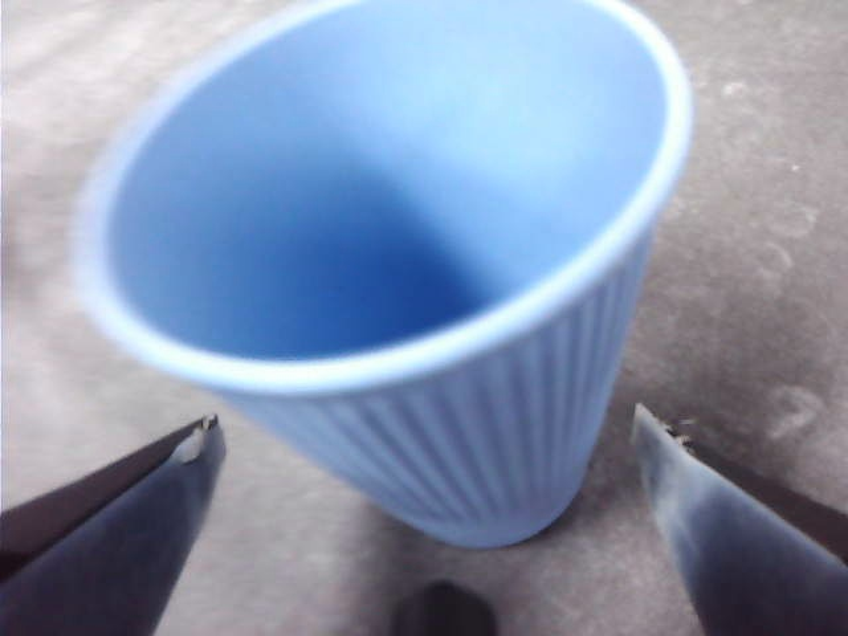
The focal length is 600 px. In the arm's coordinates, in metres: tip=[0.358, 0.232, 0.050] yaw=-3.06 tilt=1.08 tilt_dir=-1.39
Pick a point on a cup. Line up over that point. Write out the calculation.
Cup: at (372, 225)
Spot straight below the gripper: (456, 496)
Gap right in the image ≈ -0.009 m
Gap up in the image ≈ 0.037 m
Image right, in the arm's axes = (cos(yaw), sin(yaw)) = (cos(-3.06), sin(-3.06)) = (-0.997, -0.082)
Image up, in the arm's axes = (-sin(yaw), cos(yaw)) = (0.082, -0.997)
Move = gap right × image right + gap up × image up = -0.009 × (-0.997, -0.082) + 0.037 × (0.082, -0.997) = (0.012, -0.036) m
Goal = tip + move = (0.358, 0.232) + (0.012, -0.036) = (0.370, 0.196) m
Distance to move = √(0.012² + (-0.036)²) = 0.038 m
Already lined up (within 0.02 m)? 0.038 ≥ 0.02, so no
